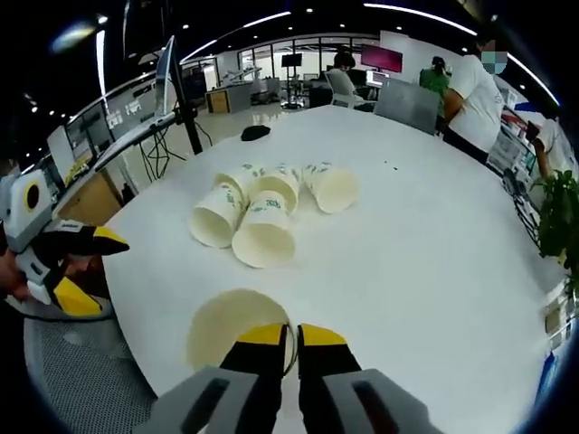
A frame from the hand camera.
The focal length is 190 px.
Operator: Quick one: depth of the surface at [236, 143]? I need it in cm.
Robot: 52.4 centimetres
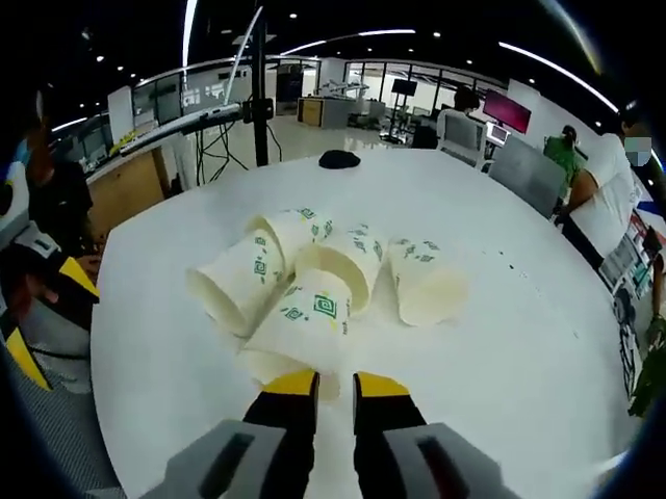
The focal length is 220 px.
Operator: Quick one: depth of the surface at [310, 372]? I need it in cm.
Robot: 10.4 centimetres
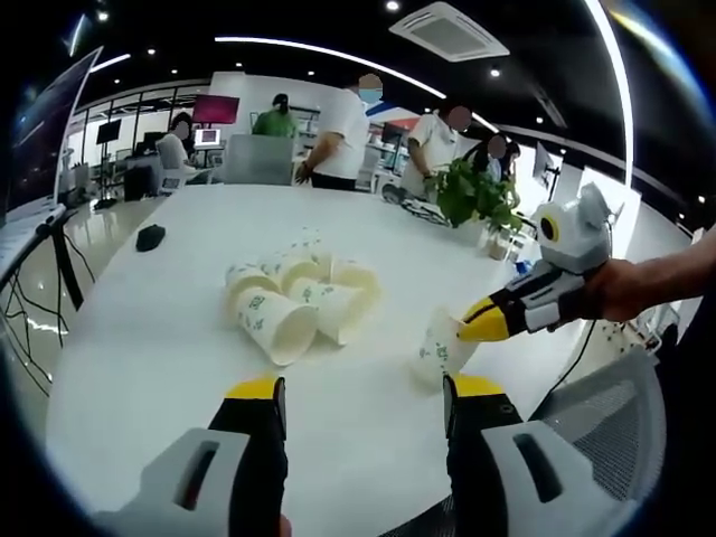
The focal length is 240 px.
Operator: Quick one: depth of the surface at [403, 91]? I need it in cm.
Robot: 380.2 centimetres
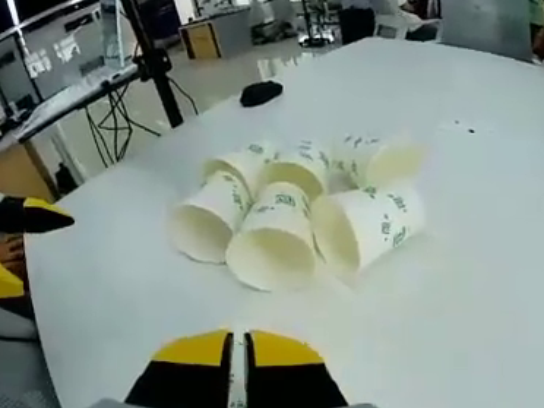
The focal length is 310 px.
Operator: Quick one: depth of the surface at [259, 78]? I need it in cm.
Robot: 315.4 centimetres
